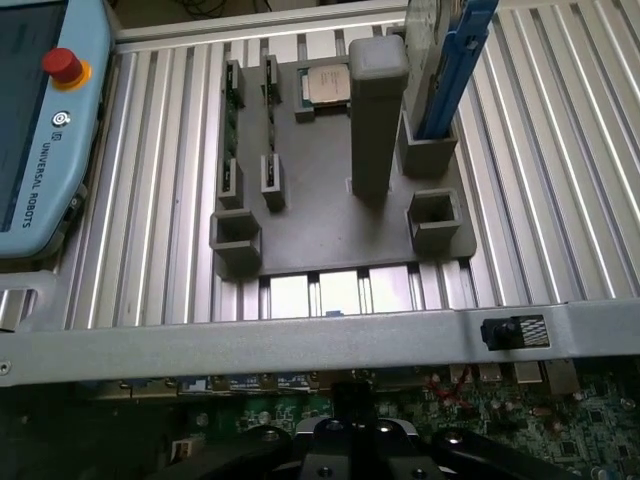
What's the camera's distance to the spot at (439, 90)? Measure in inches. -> ~10.2 in
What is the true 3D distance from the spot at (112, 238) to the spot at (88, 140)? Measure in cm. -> ~9.0 cm
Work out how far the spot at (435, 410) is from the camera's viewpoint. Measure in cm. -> ~25.1 cm
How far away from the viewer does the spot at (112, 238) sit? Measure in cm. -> ~33.9 cm
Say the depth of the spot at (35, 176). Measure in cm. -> ~32.7 cm
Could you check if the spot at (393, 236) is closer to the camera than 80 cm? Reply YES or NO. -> YES
